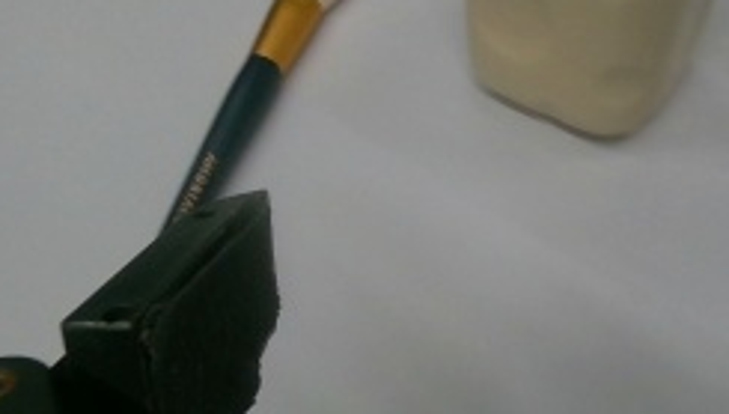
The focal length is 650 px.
**Question:** distance camera the brush at [257, 69]
(Unit: inches) Reply in plain English. Write "None" for anything that's not in the picture.
**Answer:** I'd say 10.9 in.

